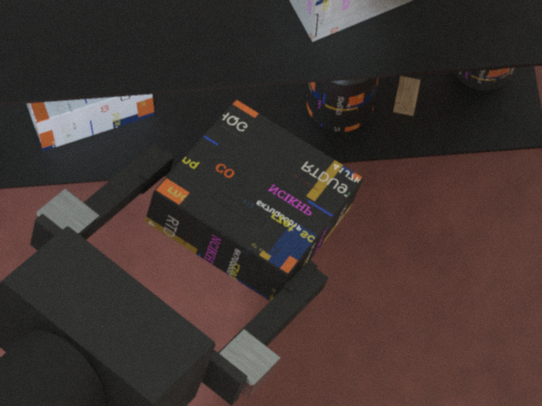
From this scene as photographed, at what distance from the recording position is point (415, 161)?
1.701 metres

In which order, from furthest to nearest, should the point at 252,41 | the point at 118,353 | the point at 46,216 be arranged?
the point at 252,41
the point at 46,216
the point at 118,353

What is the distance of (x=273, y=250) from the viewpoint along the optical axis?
0.807 metres

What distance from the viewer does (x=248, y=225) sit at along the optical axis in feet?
2.668

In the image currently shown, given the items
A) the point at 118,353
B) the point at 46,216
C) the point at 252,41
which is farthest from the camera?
the point at 252,41

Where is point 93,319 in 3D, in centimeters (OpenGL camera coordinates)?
(-8.0, -5.2, -74.6)

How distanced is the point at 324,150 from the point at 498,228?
0.193 metres

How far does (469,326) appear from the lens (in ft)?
5.353

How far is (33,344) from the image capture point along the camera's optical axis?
0.735 metres

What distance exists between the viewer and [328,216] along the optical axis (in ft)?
2.718

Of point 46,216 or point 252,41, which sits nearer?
point 46,216

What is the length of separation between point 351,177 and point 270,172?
4.2cm

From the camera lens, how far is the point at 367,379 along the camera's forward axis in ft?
5.275

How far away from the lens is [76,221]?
0.799 m

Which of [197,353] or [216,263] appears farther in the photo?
[216,263]

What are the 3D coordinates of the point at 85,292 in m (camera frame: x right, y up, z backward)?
(-0.084, -0.041, -0.753)

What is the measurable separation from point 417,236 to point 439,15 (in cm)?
23.9

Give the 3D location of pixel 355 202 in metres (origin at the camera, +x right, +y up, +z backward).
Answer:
(0.085, 0.000, -1.682)

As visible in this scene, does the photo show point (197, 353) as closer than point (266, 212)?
Yes

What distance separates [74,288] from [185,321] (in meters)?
0.053

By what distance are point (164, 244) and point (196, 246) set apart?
0.839 meters

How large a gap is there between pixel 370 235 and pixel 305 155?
82.5 centimetres

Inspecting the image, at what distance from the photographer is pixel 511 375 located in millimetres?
1612
